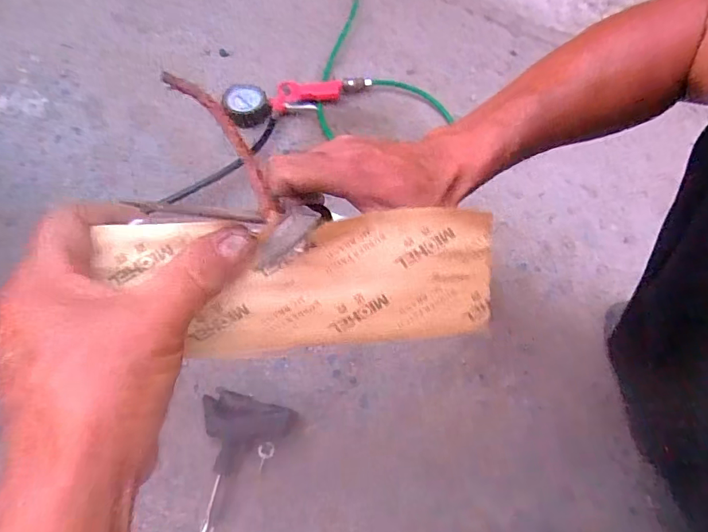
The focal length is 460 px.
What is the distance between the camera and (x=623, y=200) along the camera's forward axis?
0.717 metres

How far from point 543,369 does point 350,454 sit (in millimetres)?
286

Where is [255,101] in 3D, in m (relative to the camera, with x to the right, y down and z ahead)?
(-0.160, -0.270, 0.749)

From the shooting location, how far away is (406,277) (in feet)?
0.758

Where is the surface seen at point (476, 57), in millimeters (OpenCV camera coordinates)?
(228, -388, 825)

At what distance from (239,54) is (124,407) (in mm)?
792

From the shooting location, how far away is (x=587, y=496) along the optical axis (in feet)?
1.870

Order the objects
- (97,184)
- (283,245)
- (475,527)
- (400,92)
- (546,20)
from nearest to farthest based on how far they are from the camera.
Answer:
(283,245), (475,527), (97,184), (400,92), (546,20)

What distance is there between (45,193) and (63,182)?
0.092 feet

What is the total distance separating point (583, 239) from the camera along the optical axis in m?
0.692

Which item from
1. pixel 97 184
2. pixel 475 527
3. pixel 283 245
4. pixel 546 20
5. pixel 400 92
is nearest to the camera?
pixel 283 245

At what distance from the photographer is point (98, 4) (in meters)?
0.878

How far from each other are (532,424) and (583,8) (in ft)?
2.665

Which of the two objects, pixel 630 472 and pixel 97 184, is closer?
pixel 630 472

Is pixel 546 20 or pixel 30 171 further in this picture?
pixel 546 20

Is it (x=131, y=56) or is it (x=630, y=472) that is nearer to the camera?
(x=630, y=472)

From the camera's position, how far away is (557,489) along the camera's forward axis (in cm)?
57.4

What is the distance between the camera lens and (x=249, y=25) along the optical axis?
33.79 inches

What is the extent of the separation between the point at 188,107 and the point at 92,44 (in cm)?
24.4

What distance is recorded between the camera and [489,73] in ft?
2.634

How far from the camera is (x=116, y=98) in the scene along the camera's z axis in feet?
2.527

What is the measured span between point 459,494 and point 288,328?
1.469 ft

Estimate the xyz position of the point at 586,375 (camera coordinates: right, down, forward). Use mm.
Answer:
(322, 150, 636)
